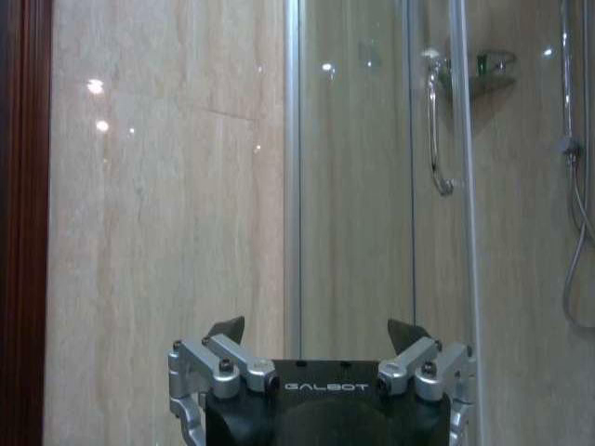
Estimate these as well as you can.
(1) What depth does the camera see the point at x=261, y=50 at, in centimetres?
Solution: 80.6 cm
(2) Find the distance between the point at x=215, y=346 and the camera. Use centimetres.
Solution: 15.0 cm
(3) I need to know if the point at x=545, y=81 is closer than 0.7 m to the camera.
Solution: nope
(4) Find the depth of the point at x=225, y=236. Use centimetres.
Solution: 74.5 cm
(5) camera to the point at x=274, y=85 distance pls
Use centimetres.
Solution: 82.5 cm
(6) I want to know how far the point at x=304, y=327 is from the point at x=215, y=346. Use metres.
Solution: 0.668 m
